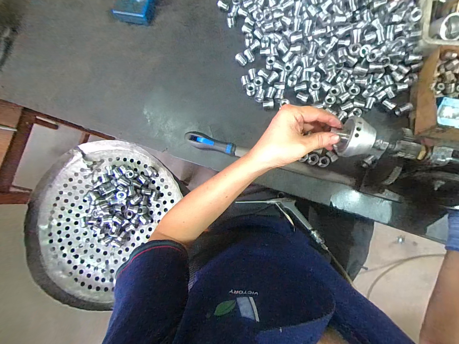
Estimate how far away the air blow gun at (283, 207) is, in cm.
54.9
